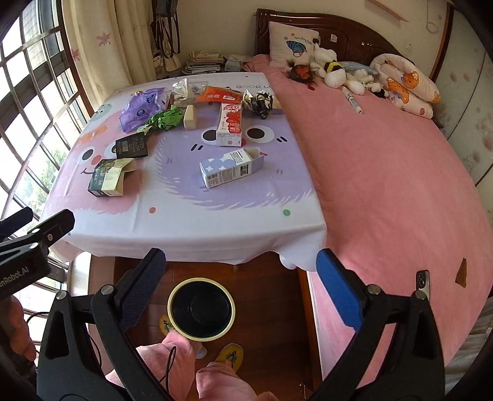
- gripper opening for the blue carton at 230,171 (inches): 2.1
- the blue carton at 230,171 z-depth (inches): 13.1
